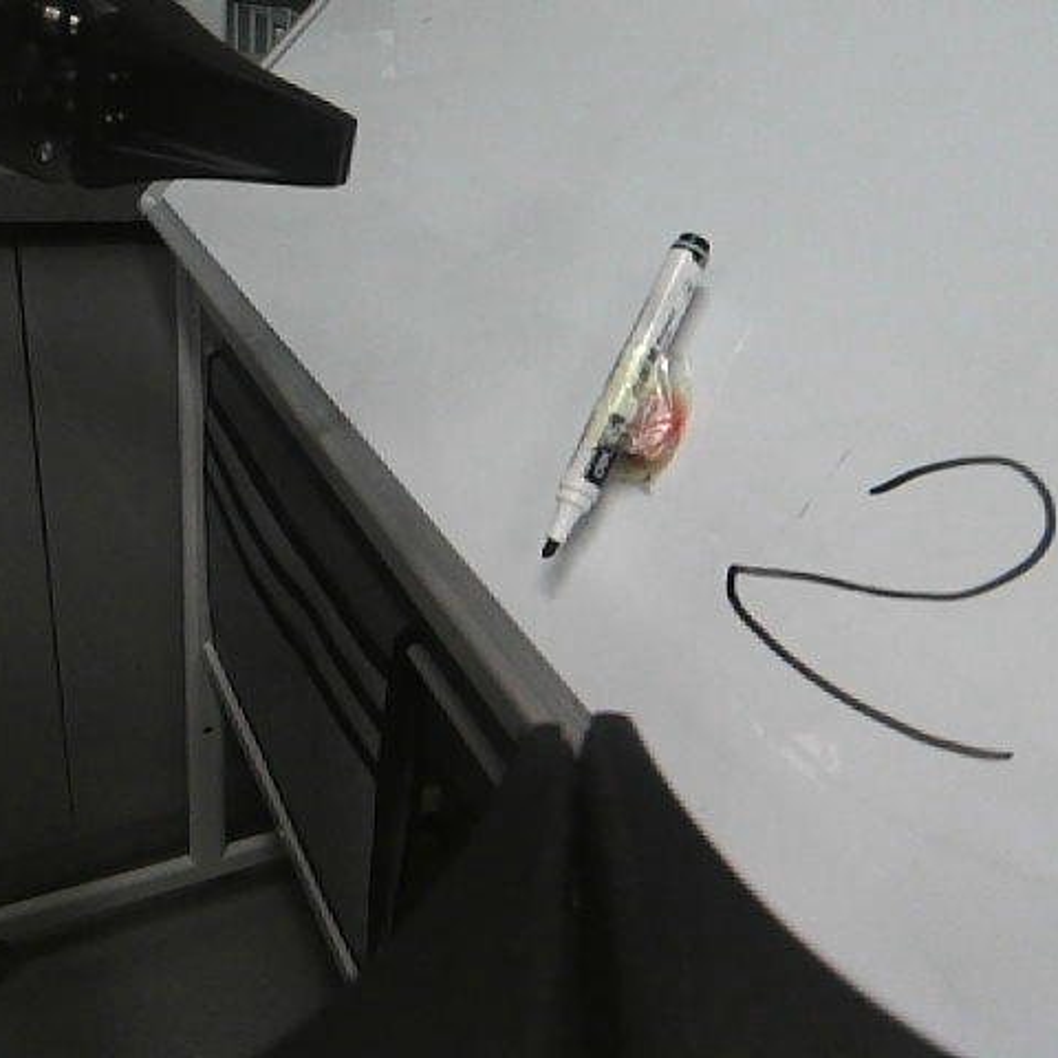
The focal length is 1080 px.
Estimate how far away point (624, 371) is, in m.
0.396
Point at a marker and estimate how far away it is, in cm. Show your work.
Location: (653, 331)
Edges: (547, 556), (698, 237)
Apparent size = sqrt((698 - 547)^2 + (556 - 237)^2) = 353 px
Physical size: about 13.5 cm
Distance from the camera = focal length * physical size / apparent size = 1080 * 13.5 / 353 = 41.3 cm
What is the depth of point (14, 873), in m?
1.197
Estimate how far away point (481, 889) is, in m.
0.079
